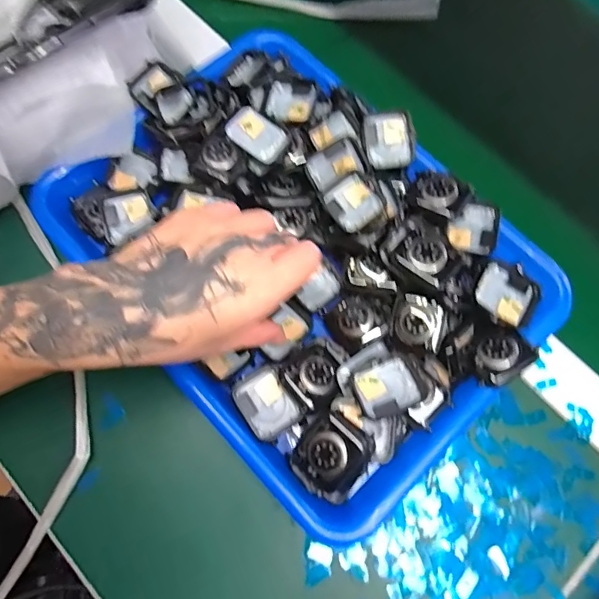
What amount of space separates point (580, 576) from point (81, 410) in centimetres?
33.8

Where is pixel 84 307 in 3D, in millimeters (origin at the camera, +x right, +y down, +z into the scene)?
(-107, 4, 232)

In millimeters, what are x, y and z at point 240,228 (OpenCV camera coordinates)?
(-34, -41, 268)

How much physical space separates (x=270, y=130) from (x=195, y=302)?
0.539 feet

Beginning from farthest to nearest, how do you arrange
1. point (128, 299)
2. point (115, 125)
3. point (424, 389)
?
1. point (115, 125)
2. point (424, 389)
3. point (128, 299)

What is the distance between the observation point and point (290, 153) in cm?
35.2

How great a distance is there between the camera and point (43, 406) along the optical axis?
31.9cm

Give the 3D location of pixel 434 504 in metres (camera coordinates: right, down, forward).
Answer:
(0.090, 0.136, 0.310)

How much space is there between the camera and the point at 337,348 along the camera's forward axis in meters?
0.325

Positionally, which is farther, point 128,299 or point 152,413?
point 152,413

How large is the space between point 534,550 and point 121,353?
28.7 centimetres

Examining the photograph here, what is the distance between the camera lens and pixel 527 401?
13.10 inches

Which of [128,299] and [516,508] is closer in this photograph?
[128,299]

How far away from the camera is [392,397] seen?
0.299 meters

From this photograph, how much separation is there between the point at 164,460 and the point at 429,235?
9.52 inches

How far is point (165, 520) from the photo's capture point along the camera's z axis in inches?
12.51

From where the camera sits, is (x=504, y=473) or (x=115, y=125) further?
(x=115, y=125)

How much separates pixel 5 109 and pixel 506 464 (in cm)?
39.0

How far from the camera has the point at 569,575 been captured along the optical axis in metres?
0.299

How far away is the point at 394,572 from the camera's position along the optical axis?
297 mm

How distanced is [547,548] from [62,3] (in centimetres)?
45.3

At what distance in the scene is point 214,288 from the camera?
0.247m

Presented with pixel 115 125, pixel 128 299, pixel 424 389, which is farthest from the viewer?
pixel 115 125
